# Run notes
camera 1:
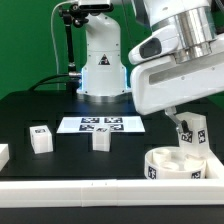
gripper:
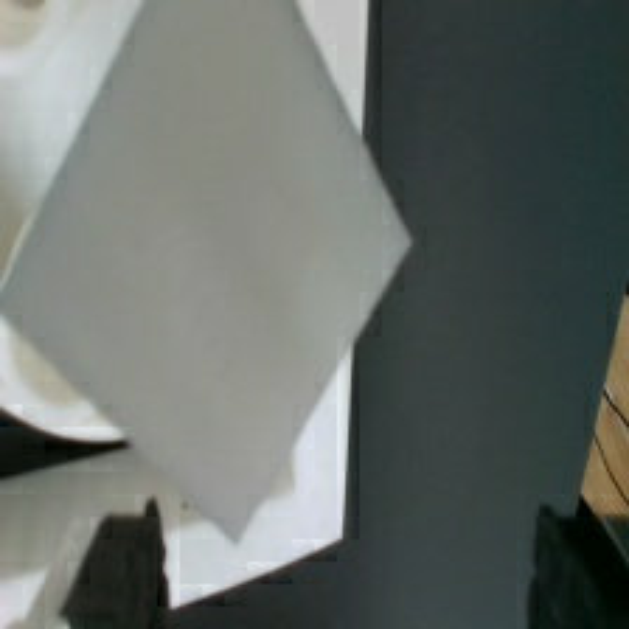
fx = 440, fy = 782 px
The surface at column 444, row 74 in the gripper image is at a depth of 16.7 cm.
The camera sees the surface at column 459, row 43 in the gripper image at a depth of 16.6 cm.
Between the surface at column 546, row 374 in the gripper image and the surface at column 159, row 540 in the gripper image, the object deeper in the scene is the surface at column 546, row 374 in the gripper image.
